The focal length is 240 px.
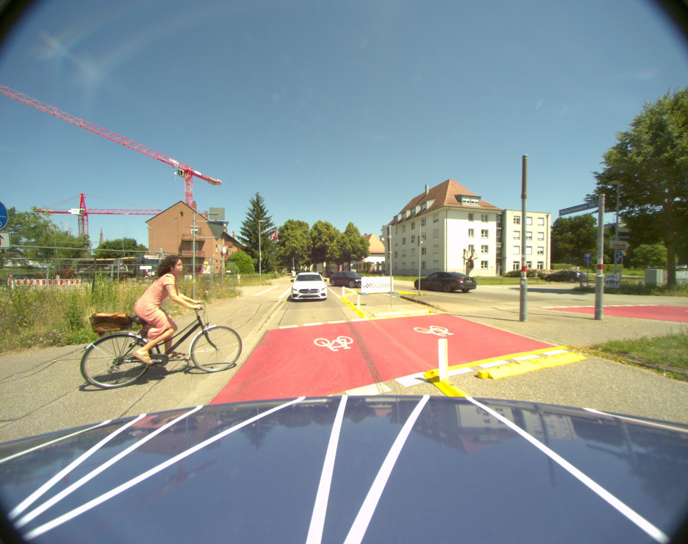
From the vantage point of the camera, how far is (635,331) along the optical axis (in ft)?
21.0

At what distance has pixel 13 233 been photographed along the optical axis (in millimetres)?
57433

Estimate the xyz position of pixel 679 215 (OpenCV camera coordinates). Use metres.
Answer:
(19.96, -3.51, 14.44)

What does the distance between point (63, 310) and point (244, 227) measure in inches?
2109

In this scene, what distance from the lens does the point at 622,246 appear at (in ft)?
48.3

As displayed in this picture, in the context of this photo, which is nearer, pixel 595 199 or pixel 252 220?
pixel 595 199

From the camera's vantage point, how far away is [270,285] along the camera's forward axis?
26.3 m

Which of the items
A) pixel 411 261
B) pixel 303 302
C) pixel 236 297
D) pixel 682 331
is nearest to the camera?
pixel 682 331

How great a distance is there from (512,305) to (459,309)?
368 centimetres

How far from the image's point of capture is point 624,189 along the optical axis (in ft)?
51.9

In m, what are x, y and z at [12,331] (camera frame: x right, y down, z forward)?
(-6.22, 1.07, 4.52)

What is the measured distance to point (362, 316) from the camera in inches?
327

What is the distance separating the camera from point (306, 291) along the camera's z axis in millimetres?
11569

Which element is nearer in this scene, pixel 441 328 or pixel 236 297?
pixel 441 328

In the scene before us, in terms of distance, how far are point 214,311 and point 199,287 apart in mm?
2145

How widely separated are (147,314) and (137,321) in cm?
52

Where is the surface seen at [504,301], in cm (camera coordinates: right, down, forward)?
(823, 139, 1250)

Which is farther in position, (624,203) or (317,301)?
(624,203)

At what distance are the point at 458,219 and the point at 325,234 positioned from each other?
44094mm

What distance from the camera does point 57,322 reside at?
5.23 m

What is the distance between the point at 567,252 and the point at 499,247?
41.3 metres

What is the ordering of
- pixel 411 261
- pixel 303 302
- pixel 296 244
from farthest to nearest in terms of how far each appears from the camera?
pixel 296 244 > pixel 411 261 > pixel 303 302

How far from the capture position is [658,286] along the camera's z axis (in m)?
14.5
